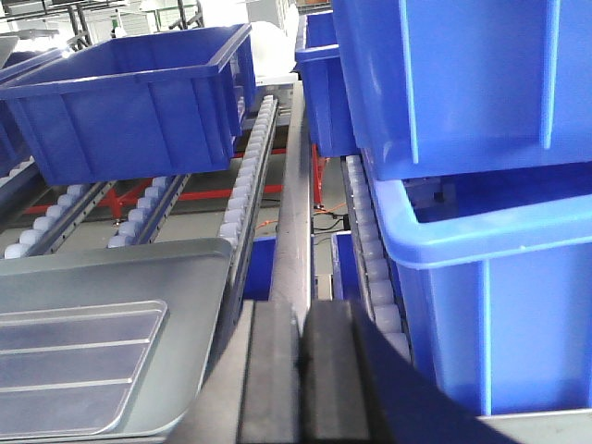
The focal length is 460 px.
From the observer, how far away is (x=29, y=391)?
36.6 cm

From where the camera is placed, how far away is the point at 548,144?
0.272 m

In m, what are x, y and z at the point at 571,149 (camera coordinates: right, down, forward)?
(0.163, -0.034, 0.274)

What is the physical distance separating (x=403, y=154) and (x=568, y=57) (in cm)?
10.2

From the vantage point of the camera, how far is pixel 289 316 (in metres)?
0.100

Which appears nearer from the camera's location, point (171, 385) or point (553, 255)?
point (553, 255)

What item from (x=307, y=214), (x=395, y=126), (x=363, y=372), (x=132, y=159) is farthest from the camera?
(x=132, y=159)

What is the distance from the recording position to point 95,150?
0.739 metres

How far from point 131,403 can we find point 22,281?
10.54 inches

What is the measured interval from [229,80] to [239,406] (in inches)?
31.31

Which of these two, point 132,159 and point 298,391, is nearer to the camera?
point 298,391

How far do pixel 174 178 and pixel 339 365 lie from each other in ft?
2.474

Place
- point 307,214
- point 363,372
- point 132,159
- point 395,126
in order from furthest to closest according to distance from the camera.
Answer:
point 132,159, point 307,214, point 395,126, point 363,372

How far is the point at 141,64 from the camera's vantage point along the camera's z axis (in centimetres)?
107.1

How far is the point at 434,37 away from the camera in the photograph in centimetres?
25.5

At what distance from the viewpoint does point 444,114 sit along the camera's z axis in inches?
10.92

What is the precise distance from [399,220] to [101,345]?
299 mm

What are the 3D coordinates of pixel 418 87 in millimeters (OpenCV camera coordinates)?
(71, -70, 268)

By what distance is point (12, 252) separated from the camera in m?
0.616

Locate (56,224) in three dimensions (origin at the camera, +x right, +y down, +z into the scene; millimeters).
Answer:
(-369, 27, 709)

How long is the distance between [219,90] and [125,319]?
423 mm

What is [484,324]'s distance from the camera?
0.856 feet
